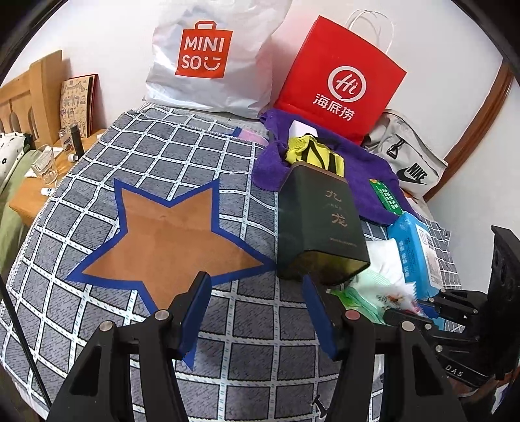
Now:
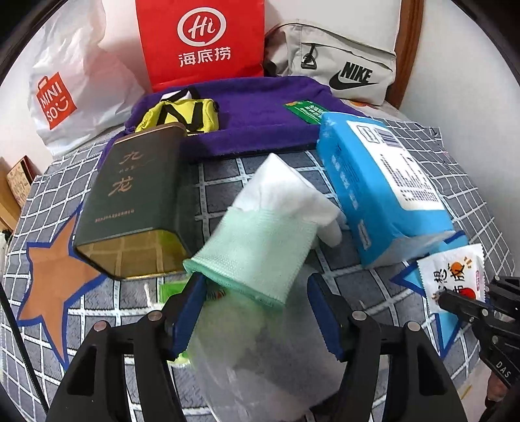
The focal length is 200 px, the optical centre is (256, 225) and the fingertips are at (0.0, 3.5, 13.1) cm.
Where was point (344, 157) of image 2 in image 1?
[410, 247]
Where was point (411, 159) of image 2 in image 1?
[436, 258]
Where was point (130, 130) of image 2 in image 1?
[283, 145]
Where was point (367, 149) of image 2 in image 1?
[422, 248]
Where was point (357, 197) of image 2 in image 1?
[409, 271]
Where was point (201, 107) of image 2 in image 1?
[334, 161]
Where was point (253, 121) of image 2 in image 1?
[355, 188]
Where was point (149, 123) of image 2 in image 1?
[301, 151]
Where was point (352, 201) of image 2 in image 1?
[405, 272]
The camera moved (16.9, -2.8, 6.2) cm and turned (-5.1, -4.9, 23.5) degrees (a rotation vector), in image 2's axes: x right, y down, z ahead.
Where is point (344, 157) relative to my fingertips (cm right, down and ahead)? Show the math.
Match in image 1: (410, 247)
Lens distortion: too large to triangulate
Estimated depth ≈ 15.6 cm
Right of the camera ≈ 7.7 cm
Down from the camera ≈ -6.0 cm
From the fingertips = (right, down, depth) - fingertips = (7.7, -6.0, 15.6) - (0.0, 3.5, 13.1) = (7.7, -9.5, 2.5) cm
Would closing now pinch that exact spot? no
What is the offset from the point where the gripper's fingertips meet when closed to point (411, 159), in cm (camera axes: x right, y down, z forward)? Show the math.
Match in image 1: (436, 258)
Lens distortion: too large to triangulate
Estimated depth ≈ 14.5 cm
Right of the camera ≈ 15.2 cm
Down from the camera ≈ -6.5 cm
From the fingertips = (right, down, depth) - fingertips = (15.2, -6.5, 14.5) - (0.0, 3.5, 13.1) = (15.2, -10.0, 1.4) cm
Would closing now pinch that exact spot? no
